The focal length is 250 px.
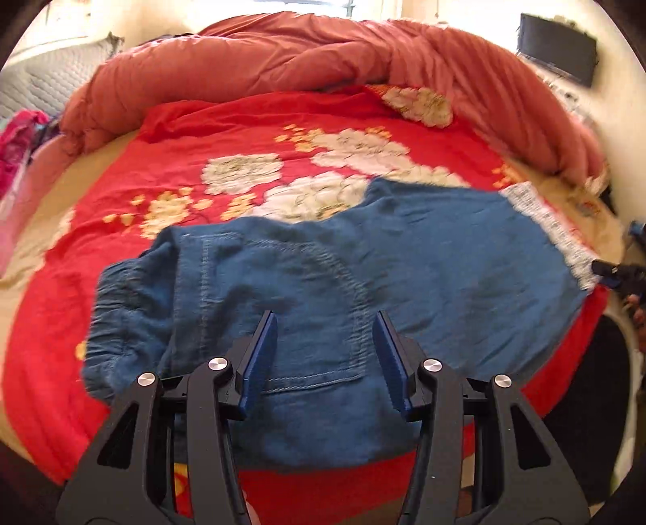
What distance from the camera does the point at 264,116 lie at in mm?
438

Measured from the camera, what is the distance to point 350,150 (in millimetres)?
354

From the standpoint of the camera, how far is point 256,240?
0.163m

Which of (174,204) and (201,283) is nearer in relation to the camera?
(201,283)

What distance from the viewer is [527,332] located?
0.144m

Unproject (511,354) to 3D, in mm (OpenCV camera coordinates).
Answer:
(139, 71, 134)

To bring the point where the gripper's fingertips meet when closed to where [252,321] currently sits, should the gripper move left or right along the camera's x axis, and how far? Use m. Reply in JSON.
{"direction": "left", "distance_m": 0.037}

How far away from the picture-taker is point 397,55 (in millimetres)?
437

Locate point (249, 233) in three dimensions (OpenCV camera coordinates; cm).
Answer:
(-5.0, -1.7, 16.5)

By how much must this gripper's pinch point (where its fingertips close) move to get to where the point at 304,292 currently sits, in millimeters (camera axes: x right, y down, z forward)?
(-10, -14, 21)

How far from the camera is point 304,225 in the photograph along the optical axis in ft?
0.613

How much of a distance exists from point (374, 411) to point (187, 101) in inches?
25.05

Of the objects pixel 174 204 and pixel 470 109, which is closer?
pixel 174 204

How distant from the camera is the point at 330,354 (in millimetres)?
130

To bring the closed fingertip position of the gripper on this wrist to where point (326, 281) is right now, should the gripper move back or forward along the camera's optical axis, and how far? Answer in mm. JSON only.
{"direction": "forward", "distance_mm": 29}

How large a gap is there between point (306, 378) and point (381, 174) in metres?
0.276

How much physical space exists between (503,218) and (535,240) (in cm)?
5.1

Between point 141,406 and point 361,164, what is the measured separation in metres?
0.344

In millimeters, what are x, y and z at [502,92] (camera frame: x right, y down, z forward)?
(447, -410, 388)

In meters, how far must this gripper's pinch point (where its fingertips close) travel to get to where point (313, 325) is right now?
0.012

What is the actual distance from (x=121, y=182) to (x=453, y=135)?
64.6 cm

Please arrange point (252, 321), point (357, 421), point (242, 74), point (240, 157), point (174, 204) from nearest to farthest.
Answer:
1. point (357, 421)
2. point (252, 321)
3. point (174, 204)
4. point (240, 157)
5. point (242, 74)

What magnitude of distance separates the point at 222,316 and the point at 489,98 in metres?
0.720

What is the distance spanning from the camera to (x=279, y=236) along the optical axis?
0.563ft

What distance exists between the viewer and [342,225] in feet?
0.664

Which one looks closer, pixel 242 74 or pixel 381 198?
pixel 381 198

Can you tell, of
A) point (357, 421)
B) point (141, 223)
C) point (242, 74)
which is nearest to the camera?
point (357, 421)
